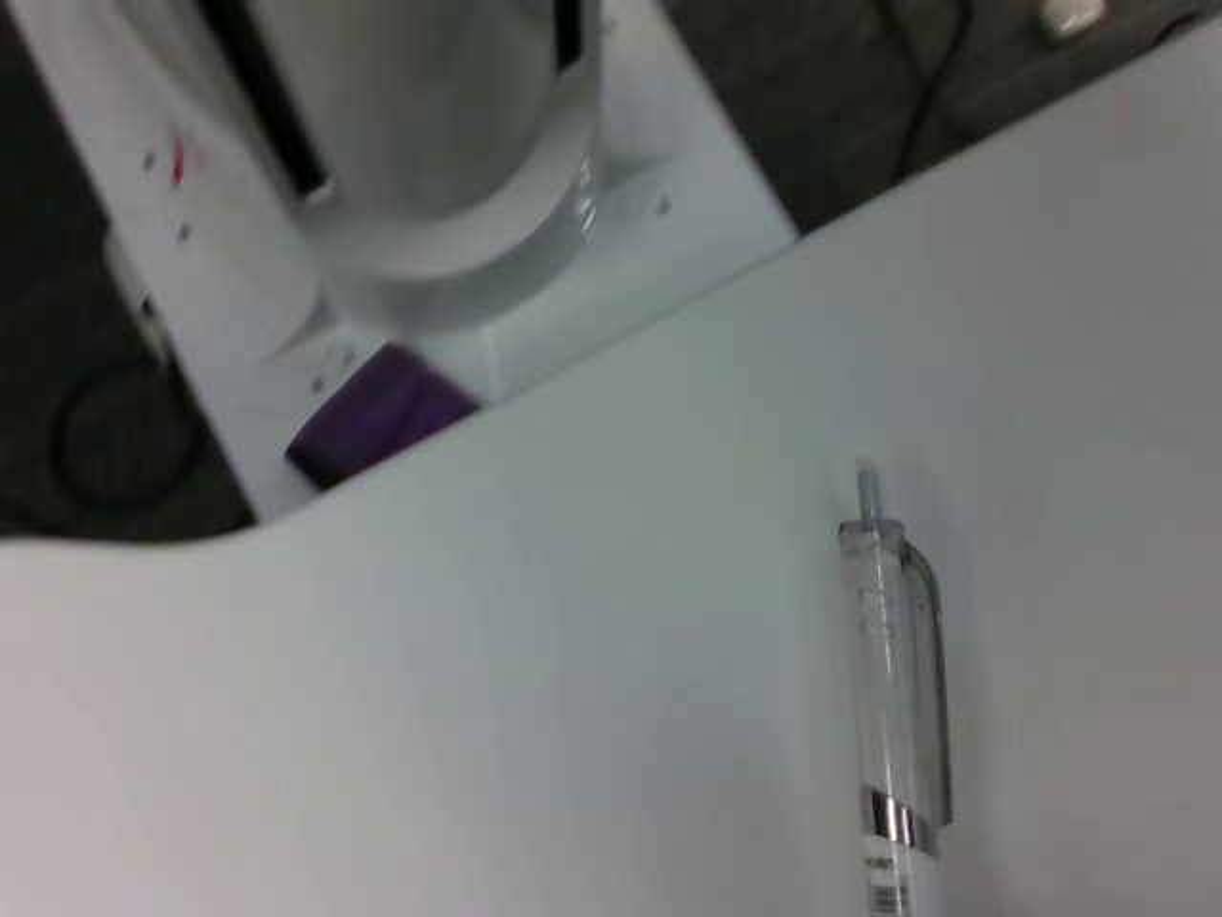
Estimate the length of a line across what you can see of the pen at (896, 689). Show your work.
Actual size ≈ 1.6 cm
Edge pixels: (854, 693), (943, 686)
Size in the image = √((943 − 854)² + (693 − 686)²) = 89 px
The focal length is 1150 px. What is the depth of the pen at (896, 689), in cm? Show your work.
Depth = focal length × actual size ÷ size in the image = 1150 × 1.6 ÷ 89 = 20.7 cm
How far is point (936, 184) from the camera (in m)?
0.234
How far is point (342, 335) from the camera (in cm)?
76.9
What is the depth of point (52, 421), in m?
1.052
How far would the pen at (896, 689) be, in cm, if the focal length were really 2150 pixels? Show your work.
Depth = focal length × actual size ÷ size in the image = 2150 × 1.6 ÷ 89 = 38.7 cm
